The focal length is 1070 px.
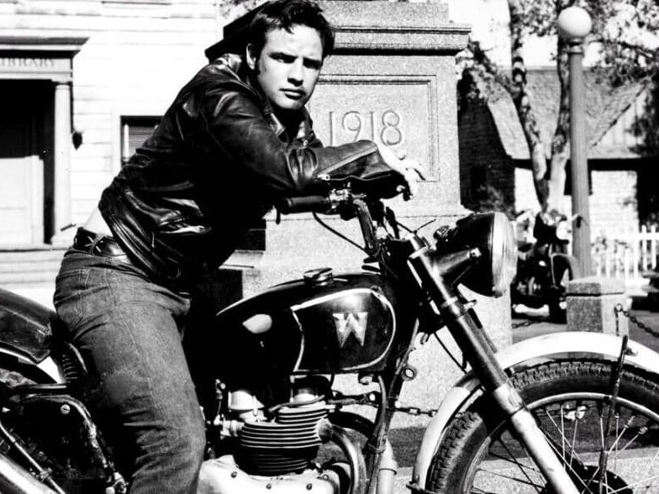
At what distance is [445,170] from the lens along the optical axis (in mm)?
6149

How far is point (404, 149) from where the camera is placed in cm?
610

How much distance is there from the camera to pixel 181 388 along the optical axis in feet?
10.0

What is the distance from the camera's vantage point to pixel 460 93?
100 feet

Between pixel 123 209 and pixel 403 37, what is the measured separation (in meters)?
3.18

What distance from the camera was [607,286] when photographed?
8.80 metres

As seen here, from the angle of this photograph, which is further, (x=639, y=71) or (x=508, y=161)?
(x=508, y=161)

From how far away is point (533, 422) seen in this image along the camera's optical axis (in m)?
3.08

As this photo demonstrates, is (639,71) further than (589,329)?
Yes

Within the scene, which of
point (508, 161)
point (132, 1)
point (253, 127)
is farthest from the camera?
point (508, 161)

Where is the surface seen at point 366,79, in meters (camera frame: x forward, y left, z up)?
(6.03, -0.21, 0.94)

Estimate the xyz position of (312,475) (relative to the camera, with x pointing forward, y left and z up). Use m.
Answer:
(3.14, 0.05, -0.67)

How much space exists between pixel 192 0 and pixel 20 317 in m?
19.5

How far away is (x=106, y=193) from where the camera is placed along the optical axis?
330 cm

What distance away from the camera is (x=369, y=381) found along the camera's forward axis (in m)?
3.13

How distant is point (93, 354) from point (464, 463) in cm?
112

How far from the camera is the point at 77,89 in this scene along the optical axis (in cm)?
2116

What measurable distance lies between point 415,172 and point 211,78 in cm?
64

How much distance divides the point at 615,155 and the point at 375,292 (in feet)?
110

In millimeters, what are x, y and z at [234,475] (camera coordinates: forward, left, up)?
(3120, 276, -668)

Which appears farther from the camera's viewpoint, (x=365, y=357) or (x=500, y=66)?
(x=500, y=66)

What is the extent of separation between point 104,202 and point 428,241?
100 cm

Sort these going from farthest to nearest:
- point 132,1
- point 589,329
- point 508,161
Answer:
point 508,161 → point 132,1 → point 589,329
